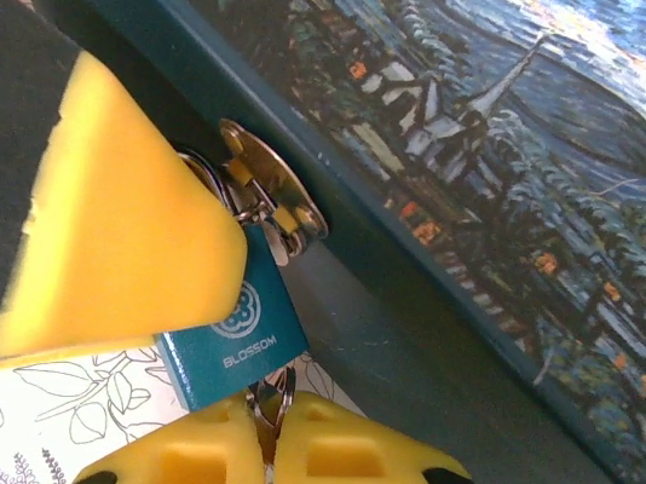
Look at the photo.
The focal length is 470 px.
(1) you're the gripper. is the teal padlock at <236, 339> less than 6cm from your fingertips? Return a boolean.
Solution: true
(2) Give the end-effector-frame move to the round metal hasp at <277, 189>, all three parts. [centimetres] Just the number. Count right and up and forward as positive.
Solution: (+0.1, +4.9, -0.5)
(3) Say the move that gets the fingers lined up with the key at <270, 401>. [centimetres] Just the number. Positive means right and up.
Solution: (+0.0, +0.8)
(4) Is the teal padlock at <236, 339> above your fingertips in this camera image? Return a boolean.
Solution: true
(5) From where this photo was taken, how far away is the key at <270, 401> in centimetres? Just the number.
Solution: 8.6
